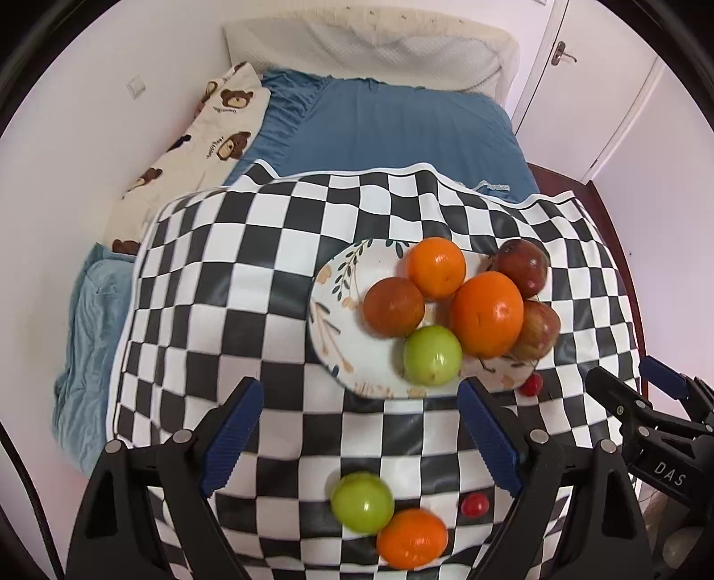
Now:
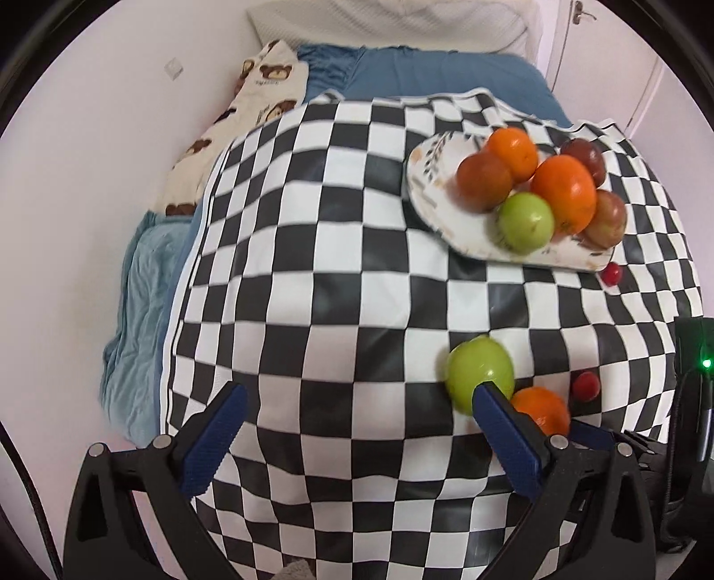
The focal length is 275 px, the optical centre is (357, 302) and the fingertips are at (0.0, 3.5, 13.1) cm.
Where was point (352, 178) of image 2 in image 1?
[256, 302]
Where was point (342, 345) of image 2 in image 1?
[245, 469]
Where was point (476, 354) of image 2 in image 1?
[355, 492]
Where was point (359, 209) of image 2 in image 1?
[260, 340]
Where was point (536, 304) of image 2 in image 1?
[433, 432]
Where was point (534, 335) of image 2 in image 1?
[426, 461]
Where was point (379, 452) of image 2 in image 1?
[281, 545]
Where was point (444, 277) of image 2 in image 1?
[339, 410]
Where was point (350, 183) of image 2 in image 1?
[253, 307]
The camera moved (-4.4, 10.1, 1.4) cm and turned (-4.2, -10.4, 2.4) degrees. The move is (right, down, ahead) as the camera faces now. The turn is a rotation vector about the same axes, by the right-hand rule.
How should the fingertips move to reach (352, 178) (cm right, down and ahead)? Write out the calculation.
In image 1: (256, 302)
Lens distortion: too large to triangulate
Depth by eye ~ 24.2 cm
Right of the camera ~ -0.5 cm
Down from the camera ~ -11.8 cm
Offset = (right, down, depth) - fingertips = (-0.5, -11.8, 24.2) - (0.0, 3.5, 13.1) = (-0.5, -15.3, 11.1) cm
Would the fingertips close on that exact spot? no
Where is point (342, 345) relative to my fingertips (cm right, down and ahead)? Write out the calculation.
In image 1: (245, 469)
Lens distortion: too large to triangulate
Depth by eye ~ 20.3 cm
Right of the camera = (x - centre x) * depth / focal length = (342 - 357) * 20.3 / 275 = -1.1 cm
Down from the camera = (y - centre y) * depth / focal length = (345 - 302) * 20.3 / 275 = 3.2 cm
Offset = (right, down, depth) - fingertips = (-1.1, 3.2, 20.3) - (0.0, 3.5, 13.1) = (-1.1, -0.3, 7.2) cm
Would the fingertips close on that exact spot? no
